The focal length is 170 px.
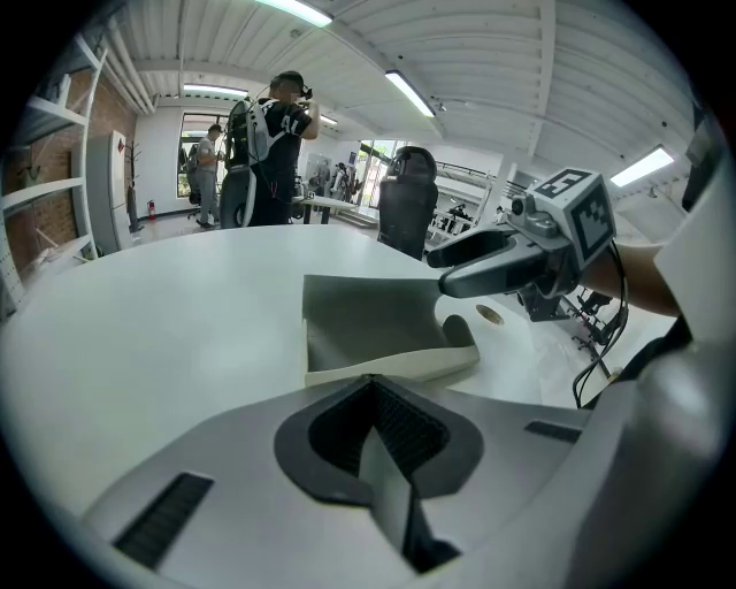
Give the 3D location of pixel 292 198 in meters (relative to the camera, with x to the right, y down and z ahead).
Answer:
(-0.547, -0.676, 1.092)

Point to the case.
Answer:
(374, 324)

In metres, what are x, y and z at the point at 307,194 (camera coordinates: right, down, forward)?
(-0.507, -0.807, 1.275)

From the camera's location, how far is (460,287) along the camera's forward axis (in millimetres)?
141

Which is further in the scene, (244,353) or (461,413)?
(244,353)

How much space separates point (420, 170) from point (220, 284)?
33.23 inches

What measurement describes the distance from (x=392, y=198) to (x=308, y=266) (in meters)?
0.79

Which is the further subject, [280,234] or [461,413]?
[280,234]

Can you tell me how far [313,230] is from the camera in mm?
440

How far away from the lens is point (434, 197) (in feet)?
2.05

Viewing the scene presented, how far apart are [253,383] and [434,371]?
0.14 meters

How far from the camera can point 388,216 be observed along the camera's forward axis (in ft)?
3.16

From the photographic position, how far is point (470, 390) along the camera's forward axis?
131 millimetres

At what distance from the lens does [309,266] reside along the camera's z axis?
265 millimetres

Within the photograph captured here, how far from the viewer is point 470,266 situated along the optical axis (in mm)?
137

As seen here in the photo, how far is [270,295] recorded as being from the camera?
0.595 feet

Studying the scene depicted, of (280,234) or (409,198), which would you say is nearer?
(280,234)

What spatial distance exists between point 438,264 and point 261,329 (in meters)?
0.21
